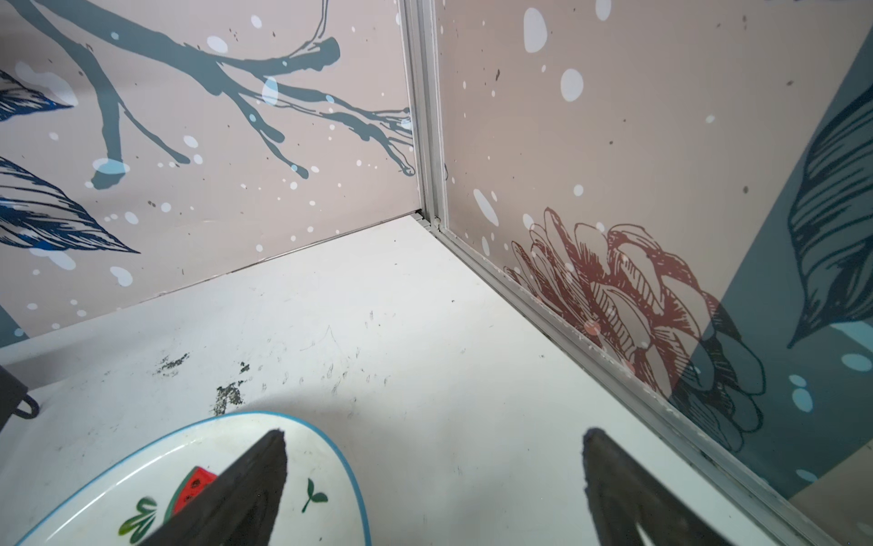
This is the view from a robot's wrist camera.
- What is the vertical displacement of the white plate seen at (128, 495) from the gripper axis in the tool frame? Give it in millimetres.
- 116mm down
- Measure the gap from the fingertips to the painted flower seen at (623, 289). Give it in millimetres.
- 260mm
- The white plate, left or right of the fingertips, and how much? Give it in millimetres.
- 189mm to the left
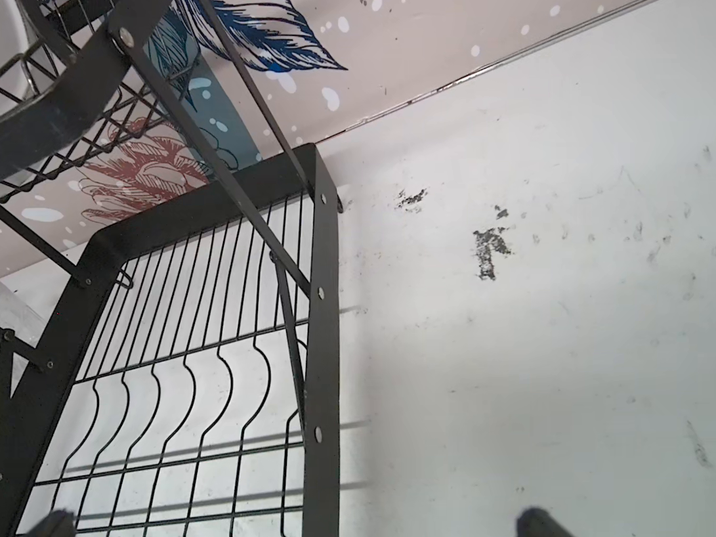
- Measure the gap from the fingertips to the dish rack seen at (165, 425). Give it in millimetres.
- 292mm
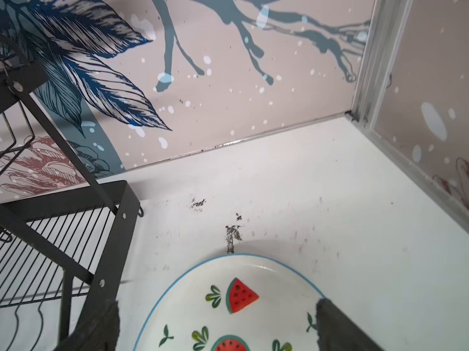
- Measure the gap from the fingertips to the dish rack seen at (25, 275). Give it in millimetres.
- 391mm
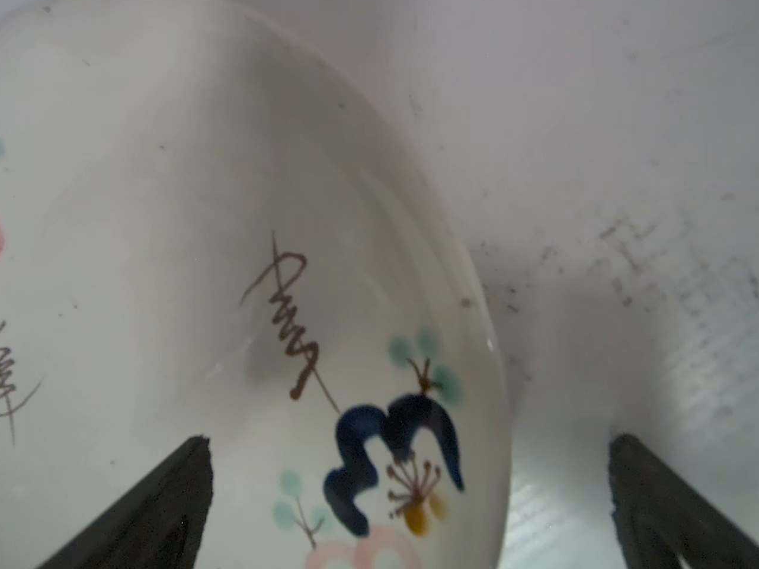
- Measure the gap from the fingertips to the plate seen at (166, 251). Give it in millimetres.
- 87mm
